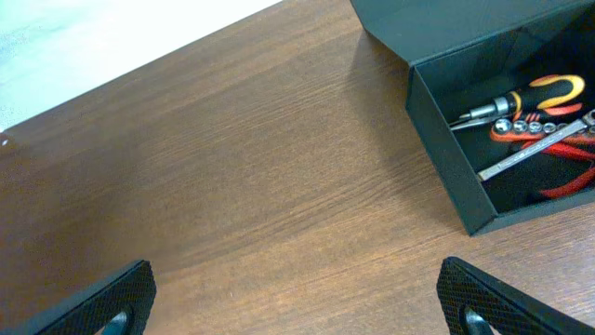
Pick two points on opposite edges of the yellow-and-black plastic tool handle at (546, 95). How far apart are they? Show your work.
True size ≈ 3.3 cm
Opposite edges: (541, 77), (549, 107)
Size in the image = √((549 − 541)² + (107 − 77)²) = 31 px
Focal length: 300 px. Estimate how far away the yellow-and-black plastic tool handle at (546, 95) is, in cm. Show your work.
Distance = focal length × true size / size in the image = 300 × 3.3 / 31 = 31.9 cm
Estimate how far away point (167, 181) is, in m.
0.454
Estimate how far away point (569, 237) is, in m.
0.299
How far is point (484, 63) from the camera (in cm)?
35.5
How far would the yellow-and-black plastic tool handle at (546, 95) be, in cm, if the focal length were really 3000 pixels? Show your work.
Distance = focal length × true size / size in the image = 3000 × 3.3 / 31 = 319.4 cm
